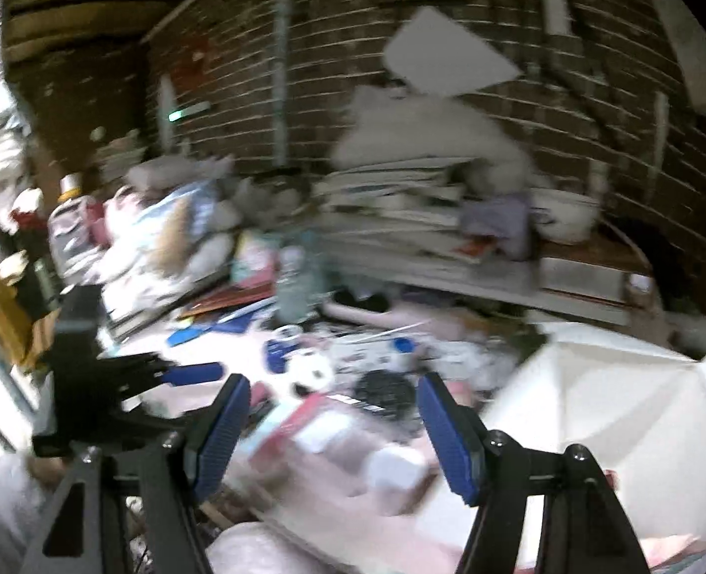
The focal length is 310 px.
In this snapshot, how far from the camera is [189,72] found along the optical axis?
922 mm

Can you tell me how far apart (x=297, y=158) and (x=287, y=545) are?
3.027ft

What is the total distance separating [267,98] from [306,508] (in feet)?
3.346

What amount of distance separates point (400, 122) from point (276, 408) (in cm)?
49.9

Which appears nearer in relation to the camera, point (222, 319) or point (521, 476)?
point (521, 476)

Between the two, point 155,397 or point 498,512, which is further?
point 155,397

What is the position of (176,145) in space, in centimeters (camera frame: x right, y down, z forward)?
(-80.7, -67.1, 113.4)

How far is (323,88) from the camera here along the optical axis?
27.78 inches

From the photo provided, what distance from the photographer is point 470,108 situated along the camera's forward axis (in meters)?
0.468

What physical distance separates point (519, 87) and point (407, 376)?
2.043 feet

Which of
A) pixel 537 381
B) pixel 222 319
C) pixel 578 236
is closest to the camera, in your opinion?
pixel 537 381

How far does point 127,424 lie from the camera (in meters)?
0.145

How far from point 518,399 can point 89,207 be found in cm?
95.1

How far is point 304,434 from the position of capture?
0.207 m

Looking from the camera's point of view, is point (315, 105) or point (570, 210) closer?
point (570, 210)

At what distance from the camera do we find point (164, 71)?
3.280 ft

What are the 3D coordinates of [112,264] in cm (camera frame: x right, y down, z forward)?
(-34.2, -3.6, 33.5)

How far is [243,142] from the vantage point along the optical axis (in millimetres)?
929

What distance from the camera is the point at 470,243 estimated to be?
0.403m

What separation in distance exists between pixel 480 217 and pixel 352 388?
10.90 inches

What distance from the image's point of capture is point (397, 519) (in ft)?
0.607

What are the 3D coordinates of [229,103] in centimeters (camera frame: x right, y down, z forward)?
(-43.3, -67.1, 88.7)

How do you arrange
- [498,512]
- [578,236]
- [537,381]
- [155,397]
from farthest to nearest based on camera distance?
1. [578,236]
2. [155,397]
3. [537,381]
4. [498,512]
